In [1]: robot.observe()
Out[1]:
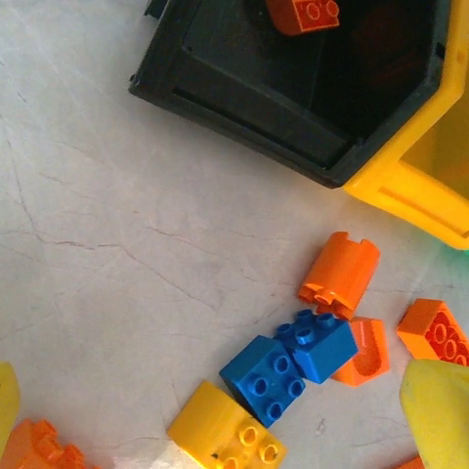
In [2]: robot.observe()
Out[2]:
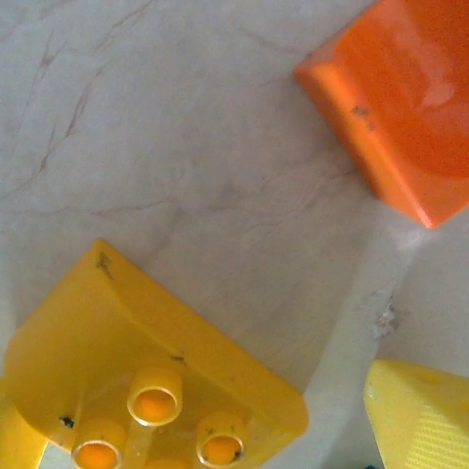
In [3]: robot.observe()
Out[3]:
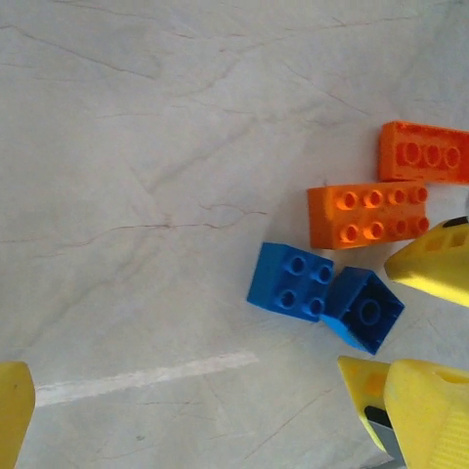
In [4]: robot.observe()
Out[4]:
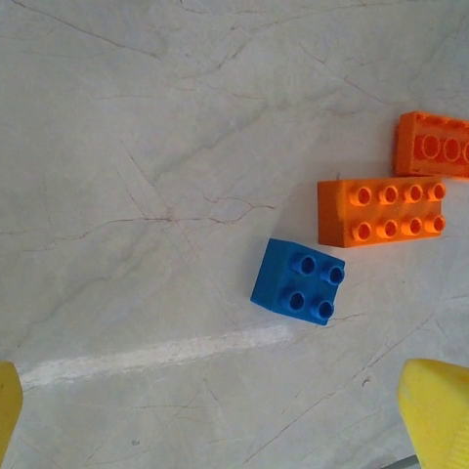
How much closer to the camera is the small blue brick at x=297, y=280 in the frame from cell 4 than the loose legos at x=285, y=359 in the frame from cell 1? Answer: 0.025m
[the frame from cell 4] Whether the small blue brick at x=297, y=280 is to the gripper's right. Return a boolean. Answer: True
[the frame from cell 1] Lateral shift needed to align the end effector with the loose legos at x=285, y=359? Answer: 0.040m to the right
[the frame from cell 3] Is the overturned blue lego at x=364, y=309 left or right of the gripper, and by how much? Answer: 0.083m to the right
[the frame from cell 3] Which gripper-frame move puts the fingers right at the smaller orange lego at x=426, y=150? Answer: 0.125m to the right, 0.021m up, 0.147m forward
